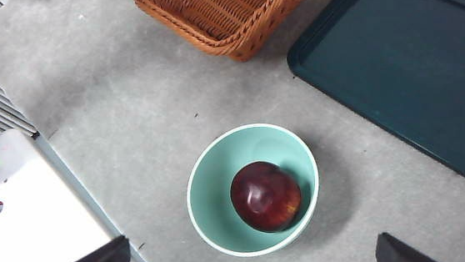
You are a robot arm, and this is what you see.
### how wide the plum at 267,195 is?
around 6.4 centimeters

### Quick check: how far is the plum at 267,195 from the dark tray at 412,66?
around 20.2 centimeters

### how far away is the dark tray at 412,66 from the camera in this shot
around 37.8 centimeters

